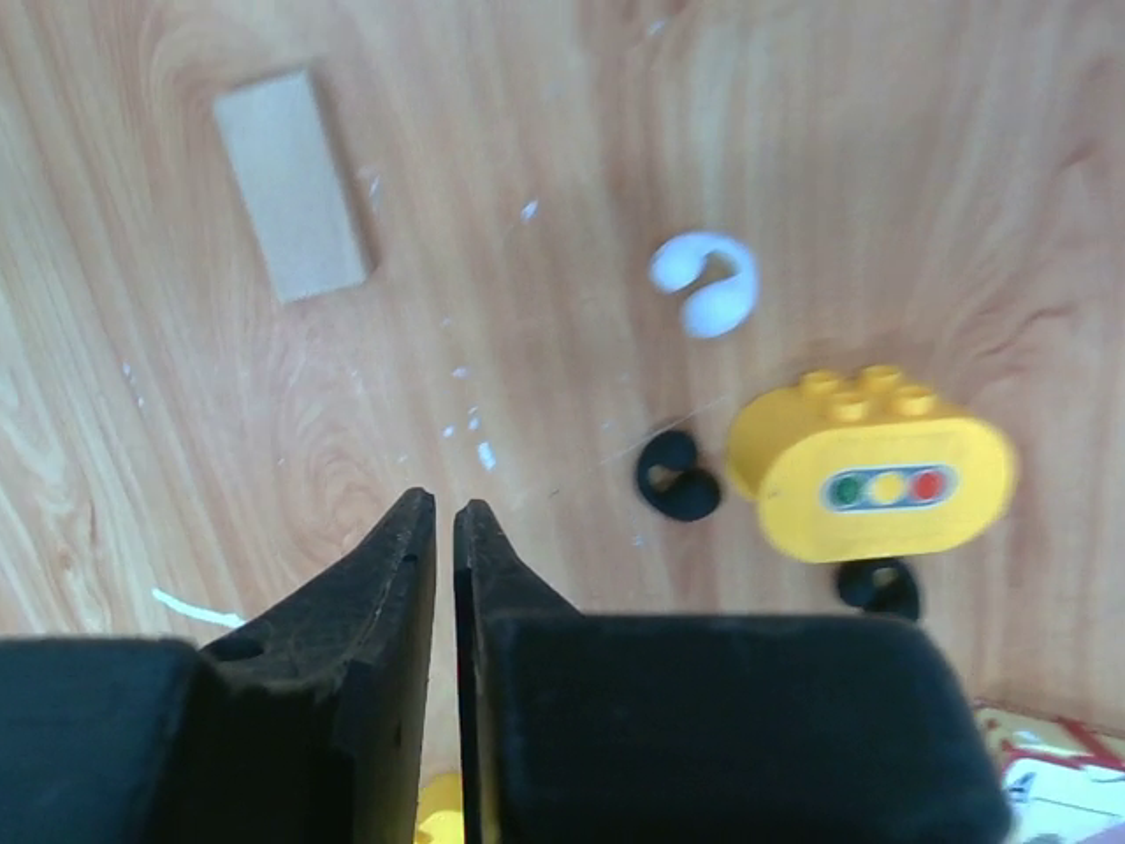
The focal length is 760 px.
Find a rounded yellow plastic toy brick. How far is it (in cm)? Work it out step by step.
Pixel: (872, 470)
Edges: (862, 372), (880, 556)
Size in the image = sqrt((880 - 862)**2 + (556 - 372)**2) = 185 px
Actual size ~ 4.8 cm
Distance from the camera = focal length * actual size / size in the image = 760 * 4.8 / 185 = 19.7 cm
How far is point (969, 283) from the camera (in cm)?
19.9
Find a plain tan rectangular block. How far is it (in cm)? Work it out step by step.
Pixel: (271, 127)
Edges: (258, 82), (325, 292)
Size in the image = sqrt((325 - 258)**2 + (292 - 82)**2) = 220 px
Actual size ~ 5.0 cm
Distance from the camera = focal length * actual size / size in the image = 760 * 5.0 / 220 = 17.3 cm
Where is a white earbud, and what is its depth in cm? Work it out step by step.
Pixel: (716, 306)
Edges: (680, 234), (739, 322)
Size in the image = sqrt((739 - 680)**2 + (322 - 234)**2) = 106 px
Actual size ~ 2.7 cm
Distance from the camera = focal length * actual size / size in the image = 760 * 2.7 / 106 = 19.4 cm
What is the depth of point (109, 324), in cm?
20.6
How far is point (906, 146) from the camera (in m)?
0.186
